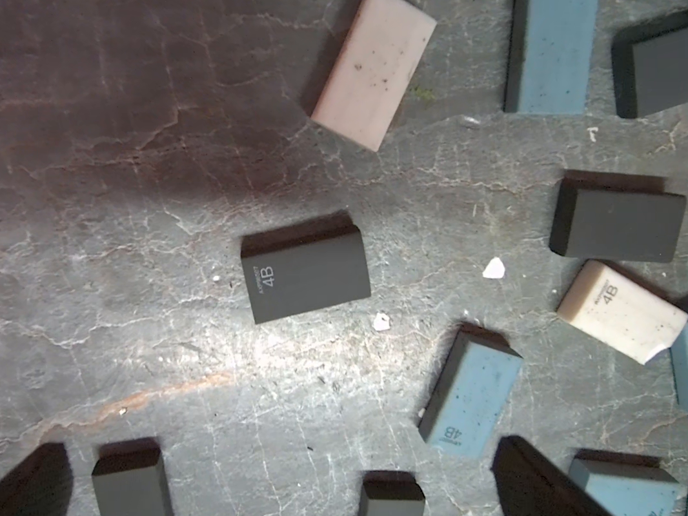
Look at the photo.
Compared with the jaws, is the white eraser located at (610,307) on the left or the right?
Right

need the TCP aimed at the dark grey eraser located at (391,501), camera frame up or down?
Down

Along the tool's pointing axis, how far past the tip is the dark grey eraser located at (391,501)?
4.7 cm

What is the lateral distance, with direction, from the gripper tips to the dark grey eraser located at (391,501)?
4.5 cm right

